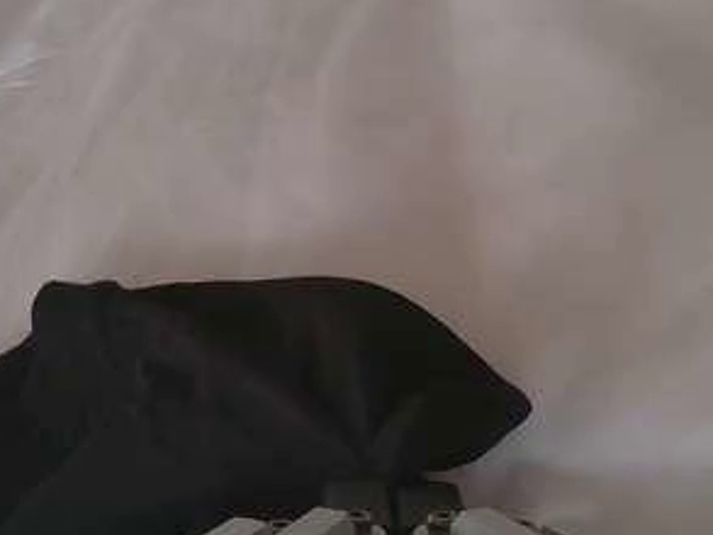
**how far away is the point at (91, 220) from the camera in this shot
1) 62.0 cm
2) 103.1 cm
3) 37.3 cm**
3)

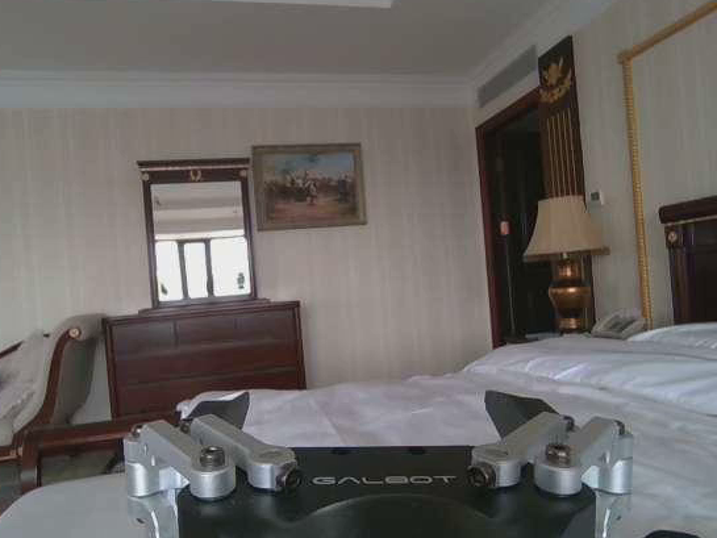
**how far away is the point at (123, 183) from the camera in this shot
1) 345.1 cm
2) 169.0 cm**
1)

